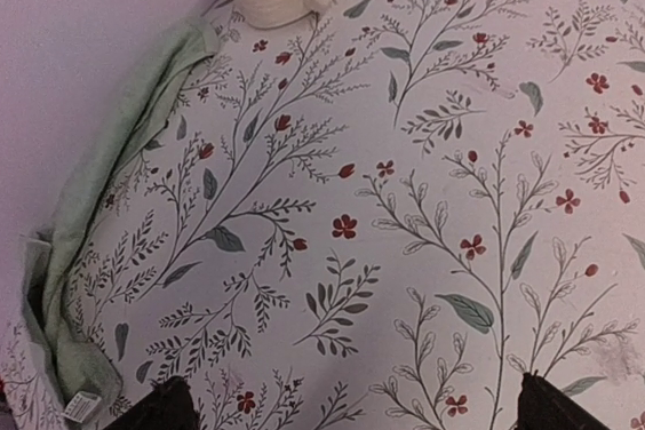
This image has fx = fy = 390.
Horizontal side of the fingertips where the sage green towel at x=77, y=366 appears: left
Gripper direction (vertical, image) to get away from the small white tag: up.
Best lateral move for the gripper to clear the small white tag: right.
